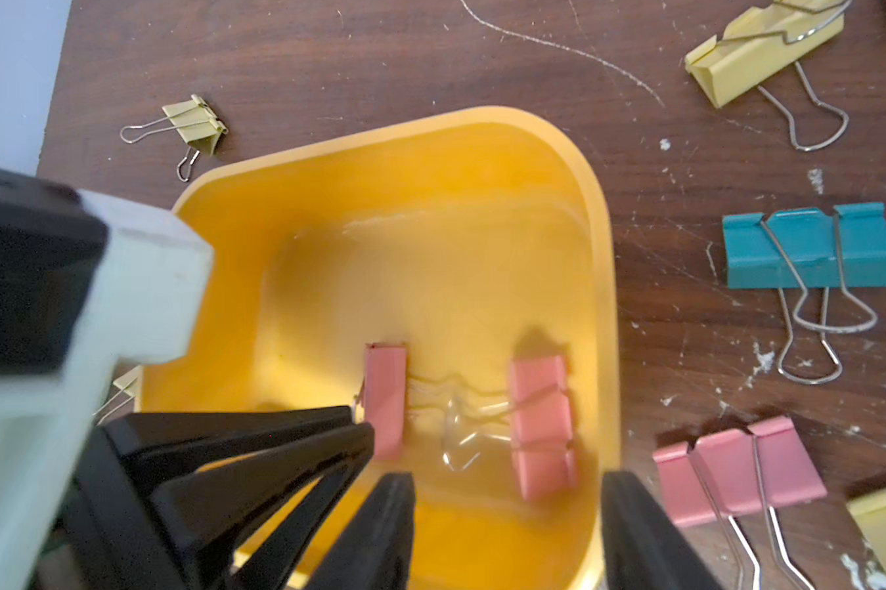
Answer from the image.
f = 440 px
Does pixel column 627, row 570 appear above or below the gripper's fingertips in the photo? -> below
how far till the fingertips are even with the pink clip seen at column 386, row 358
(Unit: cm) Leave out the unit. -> 11.8
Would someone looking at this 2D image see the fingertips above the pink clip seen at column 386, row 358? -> no
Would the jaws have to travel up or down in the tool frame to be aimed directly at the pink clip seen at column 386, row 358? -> down
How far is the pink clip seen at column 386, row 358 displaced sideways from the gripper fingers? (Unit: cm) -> left: 5.2
